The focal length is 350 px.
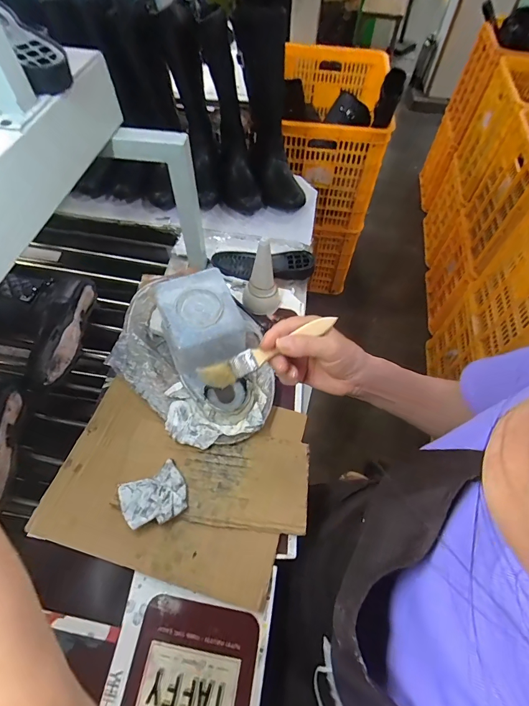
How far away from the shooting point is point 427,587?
0.732 feet

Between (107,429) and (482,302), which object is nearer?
(107,429)

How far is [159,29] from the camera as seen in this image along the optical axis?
0.679 metres

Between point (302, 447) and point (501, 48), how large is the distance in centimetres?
178.0

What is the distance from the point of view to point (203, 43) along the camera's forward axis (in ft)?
2.229

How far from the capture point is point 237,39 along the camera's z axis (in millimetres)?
704

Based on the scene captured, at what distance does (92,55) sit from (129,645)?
73.6 centimetres

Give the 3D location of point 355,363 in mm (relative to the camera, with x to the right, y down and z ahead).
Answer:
(92, 10, 354)

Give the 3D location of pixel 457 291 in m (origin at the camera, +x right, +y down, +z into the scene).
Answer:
(0.755, -0.240, 1.366)

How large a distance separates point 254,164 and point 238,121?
9.6 cm

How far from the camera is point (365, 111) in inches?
57.12

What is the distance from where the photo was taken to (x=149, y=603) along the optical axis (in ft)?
1.381

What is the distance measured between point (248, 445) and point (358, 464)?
835mm

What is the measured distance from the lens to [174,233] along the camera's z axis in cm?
80.3

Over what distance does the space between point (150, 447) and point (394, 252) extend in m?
1.643

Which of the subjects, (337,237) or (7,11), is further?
(337,237)

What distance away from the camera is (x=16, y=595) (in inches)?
7.72

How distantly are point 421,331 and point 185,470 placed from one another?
1.478m

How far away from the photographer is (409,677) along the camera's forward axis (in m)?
0.199

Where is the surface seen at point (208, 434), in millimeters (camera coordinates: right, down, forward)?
(-81, 118, 504)

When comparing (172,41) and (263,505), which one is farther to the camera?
(172,41)

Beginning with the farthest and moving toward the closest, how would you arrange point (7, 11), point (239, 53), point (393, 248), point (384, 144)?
point (393, 248), point (384, 144), point (239, 53), point (7, 11)

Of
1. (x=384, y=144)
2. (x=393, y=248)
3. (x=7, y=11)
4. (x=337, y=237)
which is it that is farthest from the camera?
(x=393, y=248)
